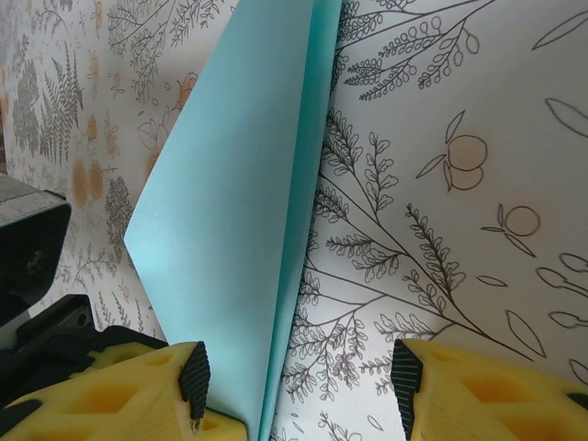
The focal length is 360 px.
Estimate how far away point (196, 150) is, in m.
0.110
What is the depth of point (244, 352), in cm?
12.9
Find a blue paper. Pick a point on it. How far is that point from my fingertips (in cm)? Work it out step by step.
Where the fingertips would meet: at (301, 356), depth ≈ 9.3 cm
Blue paper: at (197, 197), depth ≈ 11.3 cm
Forward = object depth − fingertip depth = 11.3 − 9.3 = 2.0 cm
Right of the fingertips ≈ -3.3 cm
Down from the fingertips ≈ -4.3 cm
Distance = √(forward² + right² + down²) = √(2.0² + (-3.3)² + (-4.3)²) = 5.8 cm
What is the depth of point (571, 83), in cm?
7.3
